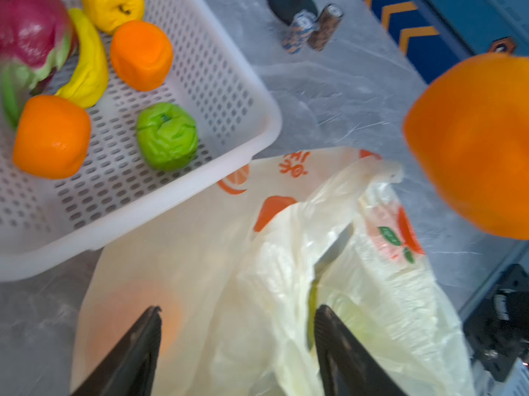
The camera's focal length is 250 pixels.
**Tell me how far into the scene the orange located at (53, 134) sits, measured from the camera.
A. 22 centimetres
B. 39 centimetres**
A

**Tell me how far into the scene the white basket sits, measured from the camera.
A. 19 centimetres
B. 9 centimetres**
A

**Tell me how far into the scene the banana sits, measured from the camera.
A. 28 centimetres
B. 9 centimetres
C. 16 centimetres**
A

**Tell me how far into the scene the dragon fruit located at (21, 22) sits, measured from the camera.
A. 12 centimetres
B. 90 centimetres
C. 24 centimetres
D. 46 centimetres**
C

